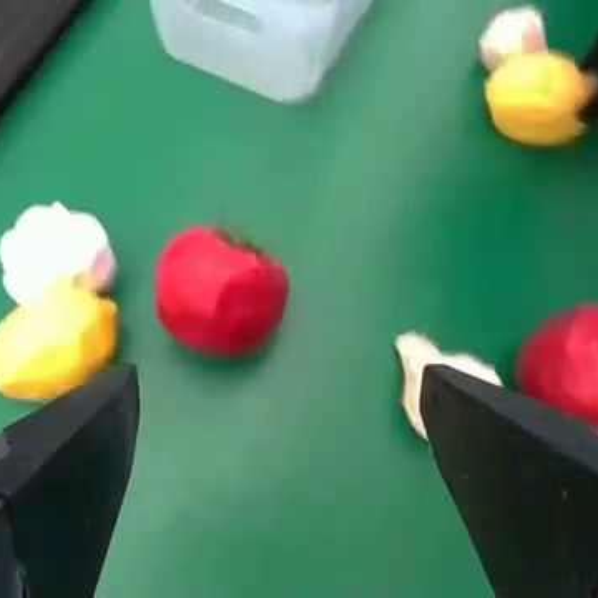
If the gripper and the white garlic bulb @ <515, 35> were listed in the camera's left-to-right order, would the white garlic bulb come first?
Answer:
no
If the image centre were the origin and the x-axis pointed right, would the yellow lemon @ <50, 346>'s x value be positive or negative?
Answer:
negative
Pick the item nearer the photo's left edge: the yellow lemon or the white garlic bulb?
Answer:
the yellow lemon
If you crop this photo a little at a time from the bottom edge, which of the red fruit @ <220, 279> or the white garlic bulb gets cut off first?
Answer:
the red fruit
